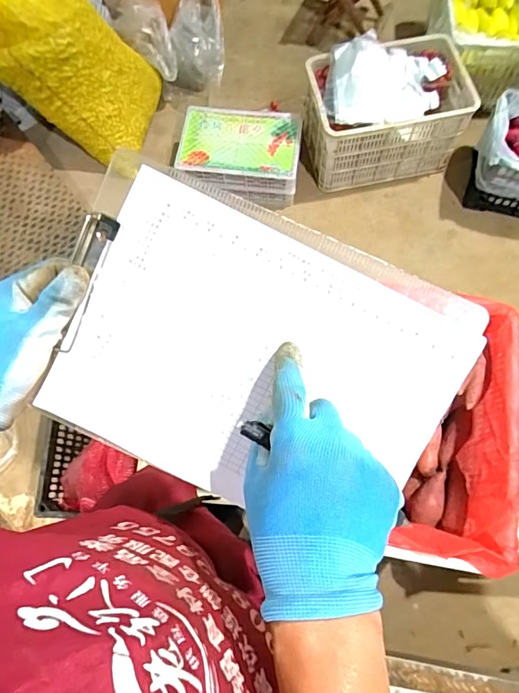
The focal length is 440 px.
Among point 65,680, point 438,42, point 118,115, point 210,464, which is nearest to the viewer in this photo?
point 65,680

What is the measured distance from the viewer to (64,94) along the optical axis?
1.541 metres

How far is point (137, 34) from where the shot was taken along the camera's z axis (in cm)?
170.6

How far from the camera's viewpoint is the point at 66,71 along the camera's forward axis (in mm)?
1498

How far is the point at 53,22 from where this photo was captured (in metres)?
1.435

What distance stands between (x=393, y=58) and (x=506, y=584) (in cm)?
168.6

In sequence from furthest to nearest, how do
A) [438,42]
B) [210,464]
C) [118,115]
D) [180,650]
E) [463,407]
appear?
[118,115], [438,42], [463,407], [210,464], [180,650]

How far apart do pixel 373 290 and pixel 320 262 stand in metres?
0.046

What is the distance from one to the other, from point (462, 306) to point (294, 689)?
273mm

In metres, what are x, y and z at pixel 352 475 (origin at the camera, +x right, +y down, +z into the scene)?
(0.055, 0.076, 0.260)

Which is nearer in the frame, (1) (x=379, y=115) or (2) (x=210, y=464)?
(2) (x=210, y=464)

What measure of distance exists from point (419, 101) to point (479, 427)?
117.7 cm

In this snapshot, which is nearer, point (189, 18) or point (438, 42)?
point (438, 42)

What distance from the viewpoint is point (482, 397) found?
0.933m

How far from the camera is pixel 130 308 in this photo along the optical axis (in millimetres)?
350

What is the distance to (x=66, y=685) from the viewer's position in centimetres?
17.0

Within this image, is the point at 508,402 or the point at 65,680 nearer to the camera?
the point at 65,680

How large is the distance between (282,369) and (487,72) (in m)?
1.814

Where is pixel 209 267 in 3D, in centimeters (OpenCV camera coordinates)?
(-3.9, -6.1, 34.2)

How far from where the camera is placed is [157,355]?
1.162 feet

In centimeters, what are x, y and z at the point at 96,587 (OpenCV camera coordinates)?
(-9.1, 13.4, 24.5)

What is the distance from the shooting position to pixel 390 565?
1.287m

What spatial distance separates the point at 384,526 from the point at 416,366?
0.127 m
